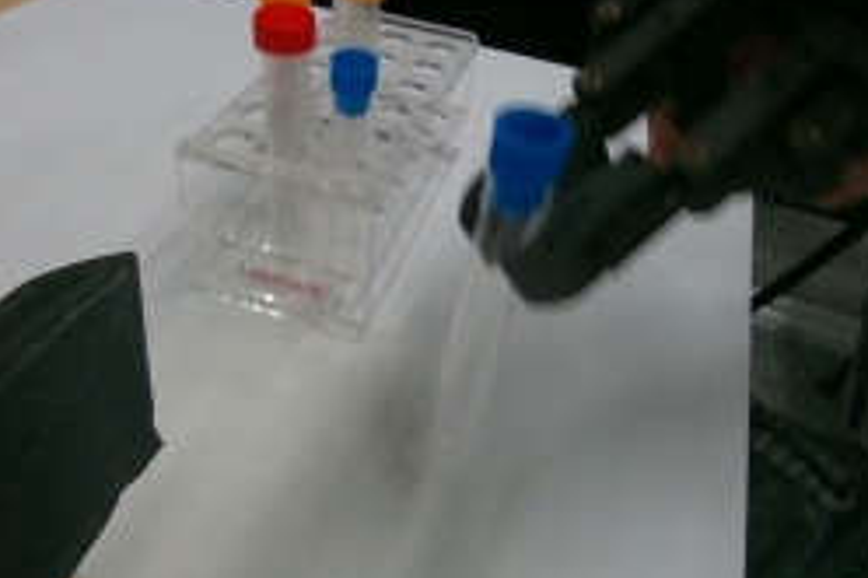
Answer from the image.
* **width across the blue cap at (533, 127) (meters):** 0.015
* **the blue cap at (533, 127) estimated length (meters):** 0.022
